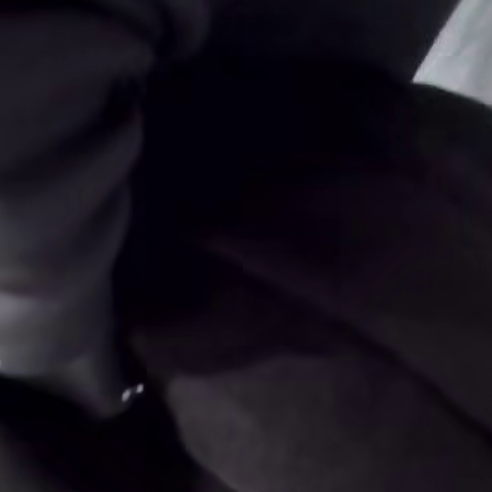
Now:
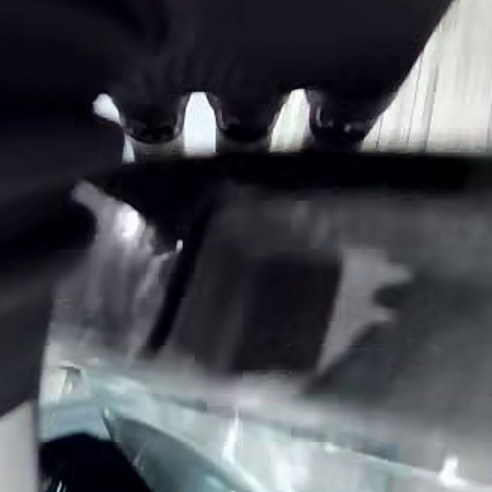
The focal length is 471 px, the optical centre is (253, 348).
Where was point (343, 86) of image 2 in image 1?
on the gripper
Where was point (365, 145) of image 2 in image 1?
on the gripper
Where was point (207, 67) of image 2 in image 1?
on the gripper
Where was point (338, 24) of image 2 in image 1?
on the gripper
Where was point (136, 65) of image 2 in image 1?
on the gripper
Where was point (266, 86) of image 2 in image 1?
on the gripper
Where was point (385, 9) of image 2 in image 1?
on the gripper
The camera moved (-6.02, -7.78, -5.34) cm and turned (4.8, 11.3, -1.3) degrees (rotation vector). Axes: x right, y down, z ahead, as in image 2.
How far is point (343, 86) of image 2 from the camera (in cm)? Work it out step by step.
In image 1: it moves with the camera, so can't triangulate
Depth ≈ 7.6 cm
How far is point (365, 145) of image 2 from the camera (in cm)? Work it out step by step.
In image 1: it moves with the camera, so can't triangulate
Depth ≈ 6.6 cm
